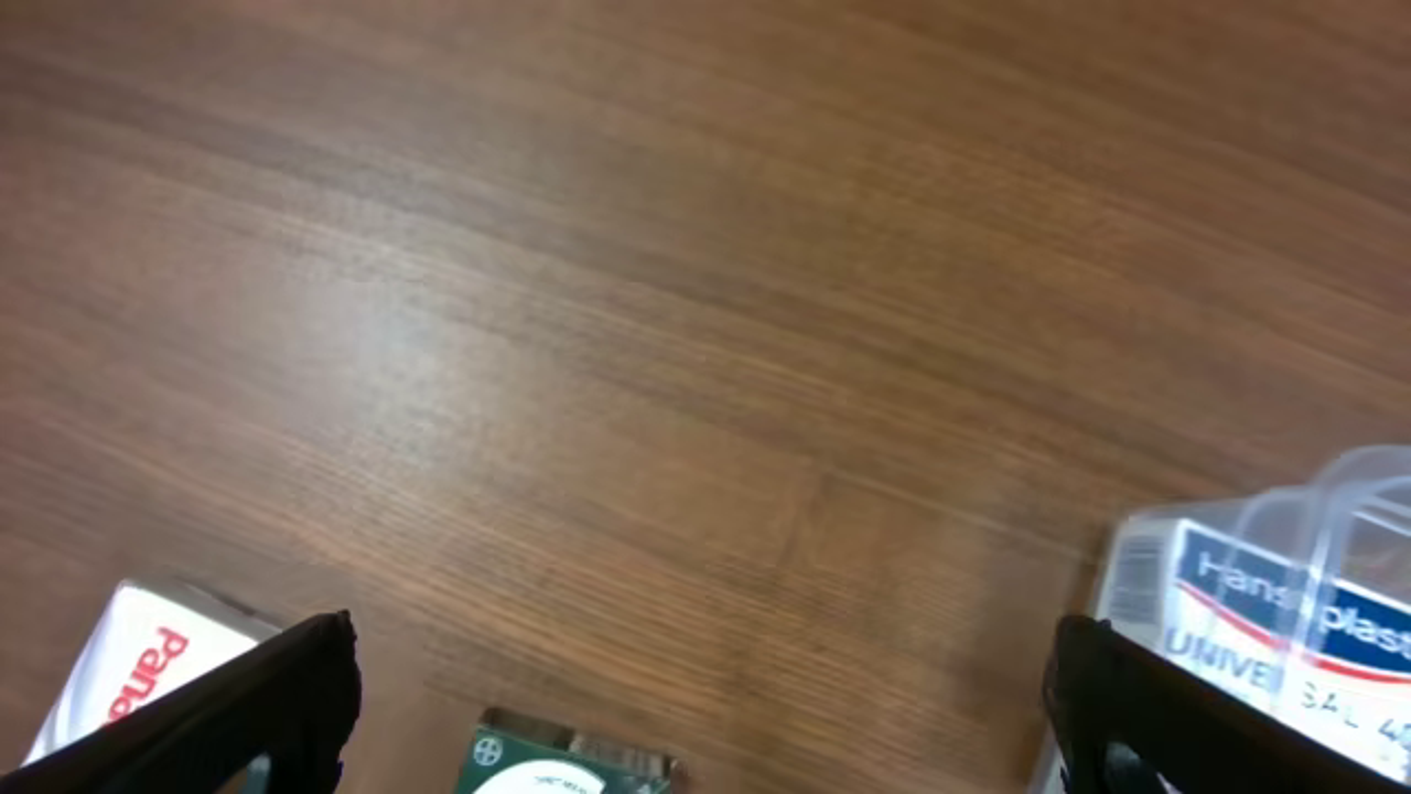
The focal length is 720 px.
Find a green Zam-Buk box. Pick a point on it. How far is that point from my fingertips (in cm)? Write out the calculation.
Where the fingertips would meet: pixel (700, 652), depth ~ 9.5 cm
Green Zam-Buk box: pixel (532, 757), depth ~ 21.6 cm
Forward = object depth - fingertip depth = 21.6 - 9.5 = 12.1 cm
Right of the fingertips ~ -5.2 cm
Down from the fingertips ~ 7.5 cm
Distance = sqrt(forward**2 + right**2 + down**2) = sqrt(12.1**2 + (-5.2)**2 + 7.5**2) = 15.2 cm
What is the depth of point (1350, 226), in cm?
28.4
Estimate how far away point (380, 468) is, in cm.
25.6
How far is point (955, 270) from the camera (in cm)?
27.6
